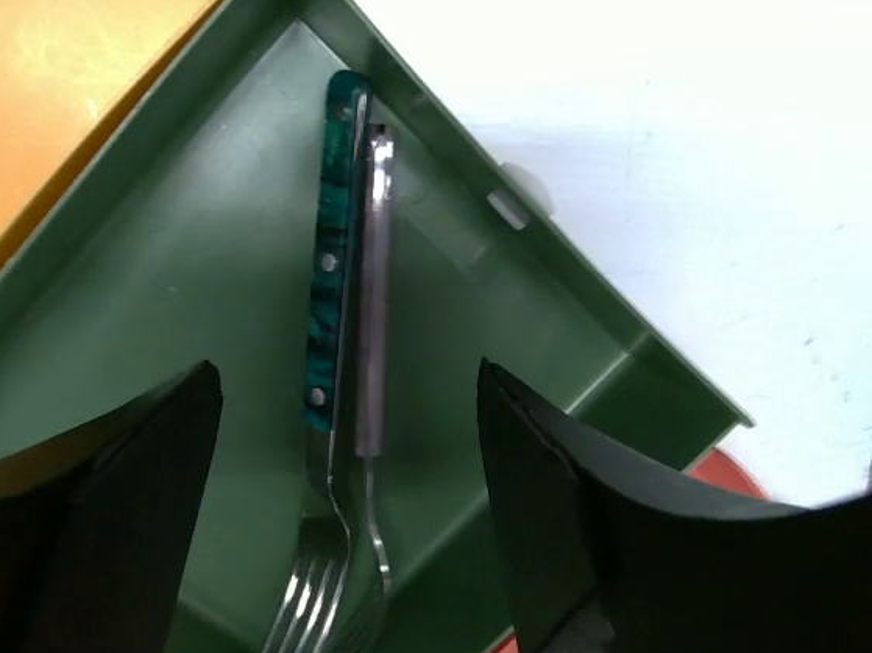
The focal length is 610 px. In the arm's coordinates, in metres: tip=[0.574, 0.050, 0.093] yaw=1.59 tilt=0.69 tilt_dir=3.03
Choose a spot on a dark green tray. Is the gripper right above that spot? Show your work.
Dark green tray: at (170, 262)
Spot straight below the gripper: (336, 319)
Error right in the image ≈ -0.056 m
Error up in the image ≈ 0.018 m
Image right, in the arm's axes = (cos(yaw), sin(yaw)) = (cos(1.59), sin(1.59)) = (-0.019, 1.000)
Image up, in the arm's axes = (-sin(yaw), cos(yaw)) = (-1.000, -0.019)
Move = error right · image right + error up · image up = -0.056 · (-0.019, 1.000) + 0.018 · (-1.000, -0.019) = (-0.017, -0.056) m
Target = tip + move = (0.574, 0.050) + (-0.017, -0.056) = (0.557, -0.006) m
Distance to move = √((-0.017)² + (-0.056)²) = 0.059 m
Lined up (within 0.02 m)? 0.059 ≥ 0.02, so no
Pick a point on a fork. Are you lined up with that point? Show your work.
Fork: at (312, 597)
Spot straight below the gripper: (336, 319)
Error right in the image ≈ -0.009 m
Error up in the image ≈ -0.119 m
Image right, in the arm's axes = (cos(yaw), sin(yaw)) = (cos(1.59), sin(1.59)) = (-0.019, 1.000)
Image up, in the arm's axes = (-sin(yaw), cos(yaw)) = (-1.000, -0.019)
Move = error right · image right + error up · image up = -0.009 · (-0.019, 1.000) + (-0.119) · (-1.000, -0.019) = (0.119, -0.007) m
Target = tip + move = (0.574, 0.050) + (0.119, -0.007) = (0.693, 0.043) m
Distance to move = √(0.119² + (-0.007)²) = 0.119 m
Lined up (within 0.02 m)? 0.119 ≥ 0.02, so no
